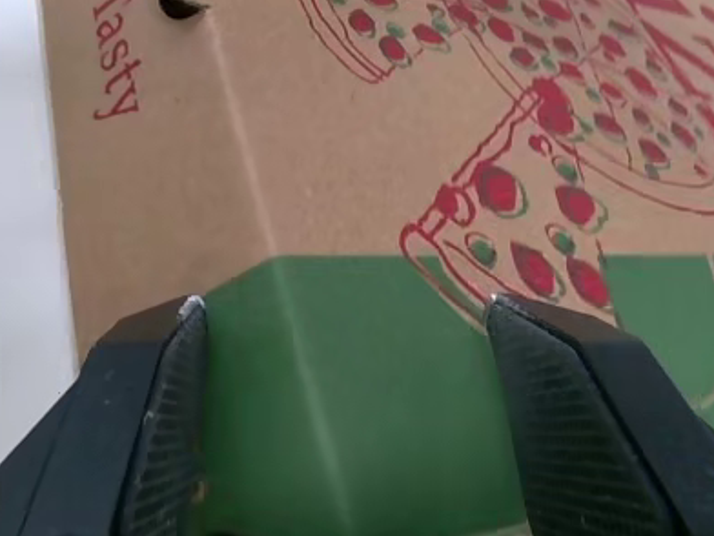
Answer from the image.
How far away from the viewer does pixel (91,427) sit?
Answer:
6.8 centimeters
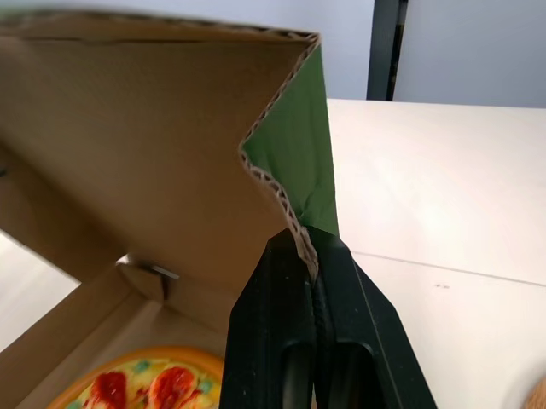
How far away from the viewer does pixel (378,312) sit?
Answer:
6.4 centimeters
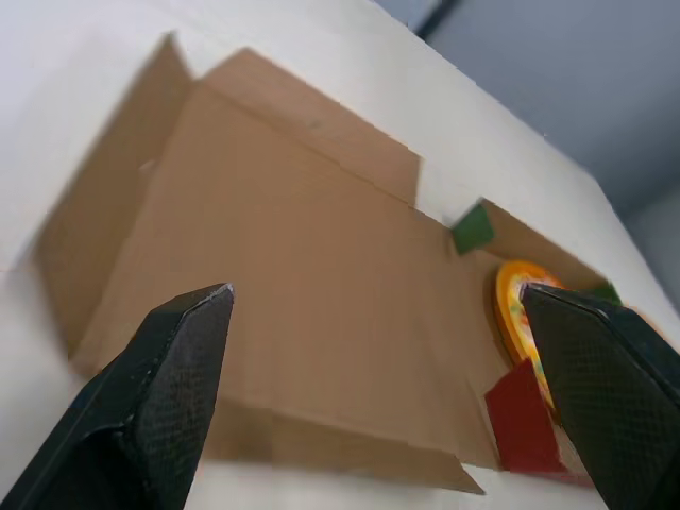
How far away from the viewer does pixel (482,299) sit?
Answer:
36.4 centimeters
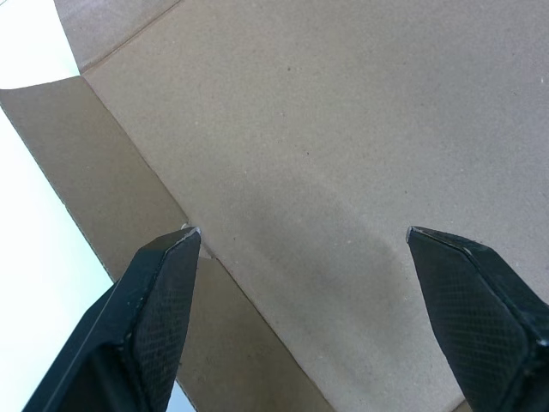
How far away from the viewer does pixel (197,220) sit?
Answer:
14.1 centimeters
